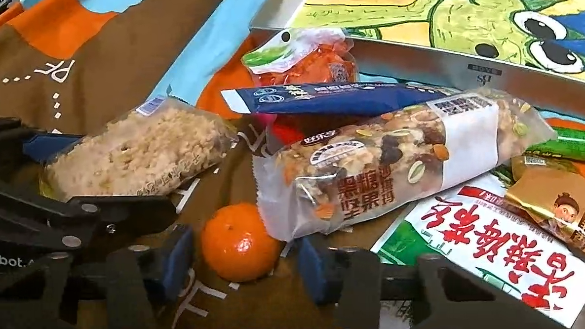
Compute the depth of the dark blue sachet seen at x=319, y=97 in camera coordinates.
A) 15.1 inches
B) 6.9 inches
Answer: B
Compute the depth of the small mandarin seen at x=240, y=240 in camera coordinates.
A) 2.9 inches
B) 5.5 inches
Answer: B
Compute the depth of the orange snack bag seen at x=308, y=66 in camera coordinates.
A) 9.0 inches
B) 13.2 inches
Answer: A
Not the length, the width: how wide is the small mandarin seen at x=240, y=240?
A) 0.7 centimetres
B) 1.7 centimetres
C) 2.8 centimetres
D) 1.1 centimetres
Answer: C
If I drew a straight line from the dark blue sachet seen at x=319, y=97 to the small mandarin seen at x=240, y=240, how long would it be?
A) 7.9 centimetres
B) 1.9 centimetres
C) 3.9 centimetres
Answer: A
